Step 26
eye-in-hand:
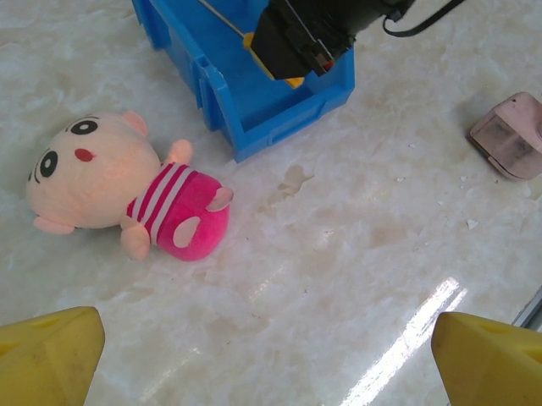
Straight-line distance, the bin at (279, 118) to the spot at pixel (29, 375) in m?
0.316 meters.

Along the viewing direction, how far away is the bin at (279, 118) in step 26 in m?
0.349 meters.

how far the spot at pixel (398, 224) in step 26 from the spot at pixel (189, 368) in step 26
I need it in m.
0.272 meters.

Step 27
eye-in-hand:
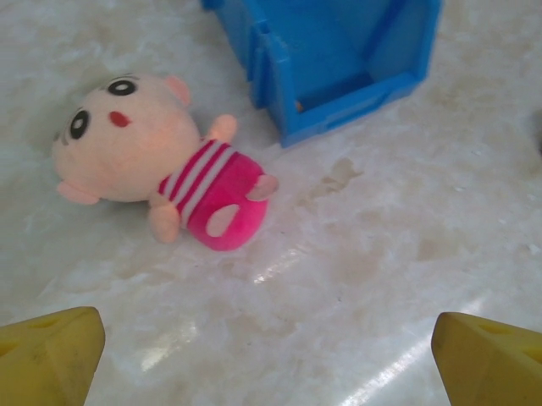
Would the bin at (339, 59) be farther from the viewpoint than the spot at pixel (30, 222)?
Yes.

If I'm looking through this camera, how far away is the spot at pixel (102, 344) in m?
0.092 meters.

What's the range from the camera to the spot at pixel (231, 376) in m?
0.297 meters.

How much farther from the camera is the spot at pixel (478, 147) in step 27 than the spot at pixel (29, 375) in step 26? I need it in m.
0.303 meters.

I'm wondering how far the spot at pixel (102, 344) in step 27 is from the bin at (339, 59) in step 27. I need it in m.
0.375 meters.

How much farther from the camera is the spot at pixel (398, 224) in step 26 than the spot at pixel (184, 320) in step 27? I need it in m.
0.079 meters.

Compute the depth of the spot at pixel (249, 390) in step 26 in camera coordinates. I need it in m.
0.320 meters.

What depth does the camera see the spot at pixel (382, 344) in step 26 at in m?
0.343 meters.

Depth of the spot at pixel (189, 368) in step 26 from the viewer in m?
0.322 meters.

